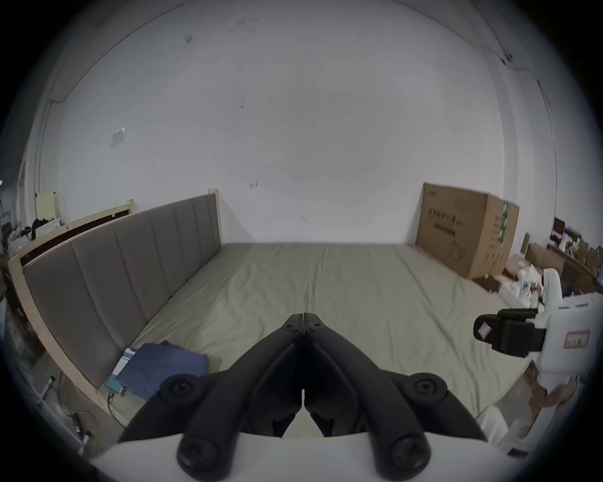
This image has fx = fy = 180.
> Tell me by how much the surface at (258,158) is farther from the camera than the surface at (349,382). (in mm) Write numbers in words.
one thousand eleven millimetres
> Depth of the surface at (304,96) from the viewer? (in mm) Write numbers in words.
nine hundred twenty-three millimetres
> Depth of the surface at (322,131) from the viewer? (in mm) Write numbers in words.
one thousand fourteen millimetres
> Work out how far the surface at (349,382) is from the surface at (258,158). (in mm) Write numbers in words.
one thousand two hundred twelve millimetres
> What's the z-distance of the surface at (229,173) from the camera? (in mm) Write numbers in words.
one thousand eighty-four millimetres
> What depth does the camera see the surface at (282,151) at? (in mm) Write numbers in words.
one thousand fifty-three millimetres
